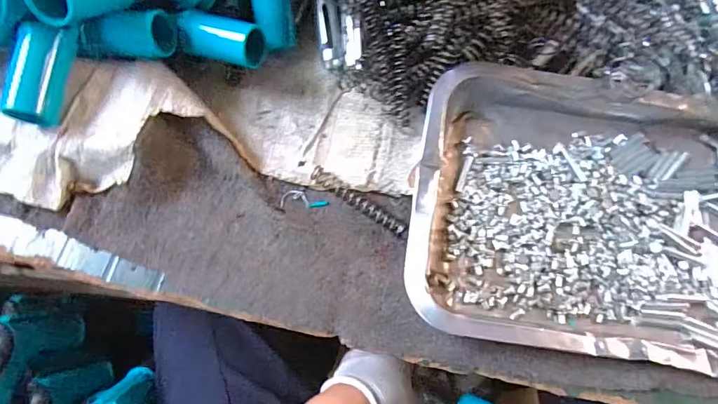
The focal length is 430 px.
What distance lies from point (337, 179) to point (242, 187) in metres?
0.069

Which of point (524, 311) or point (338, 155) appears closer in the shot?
point (524, 311)

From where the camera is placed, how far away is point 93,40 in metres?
0.299

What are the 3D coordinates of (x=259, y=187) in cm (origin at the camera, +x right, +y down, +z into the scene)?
(-7.2, -1.0, 31.2)

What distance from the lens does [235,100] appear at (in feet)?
1.116

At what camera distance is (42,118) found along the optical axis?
0.273 metres

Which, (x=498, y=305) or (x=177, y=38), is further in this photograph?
(x=177, y=38)

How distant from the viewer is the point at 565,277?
0.958 ft

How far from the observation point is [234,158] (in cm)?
31.3

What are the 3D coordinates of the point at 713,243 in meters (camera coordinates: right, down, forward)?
(0.245, 0.028, 0.300)

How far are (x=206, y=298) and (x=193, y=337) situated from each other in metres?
0.129

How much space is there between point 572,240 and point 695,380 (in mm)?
108

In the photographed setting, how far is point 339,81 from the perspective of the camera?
1.135 ft

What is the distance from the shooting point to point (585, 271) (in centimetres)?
29.5

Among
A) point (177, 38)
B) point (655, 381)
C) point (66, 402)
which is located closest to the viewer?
point (655, 381)

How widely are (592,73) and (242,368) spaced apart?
380 mm

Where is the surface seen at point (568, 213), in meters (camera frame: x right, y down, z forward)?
(0.148, 0.008, 0.307)

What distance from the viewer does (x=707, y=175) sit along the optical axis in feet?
1.018

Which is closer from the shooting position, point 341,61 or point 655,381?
point 655,381

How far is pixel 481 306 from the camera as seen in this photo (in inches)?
11.22

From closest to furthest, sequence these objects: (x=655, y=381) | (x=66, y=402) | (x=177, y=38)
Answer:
1. (x=655, y=381)
2. (x=177, y=38)
3. (x=66, y=402)

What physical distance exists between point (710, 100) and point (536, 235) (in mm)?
163
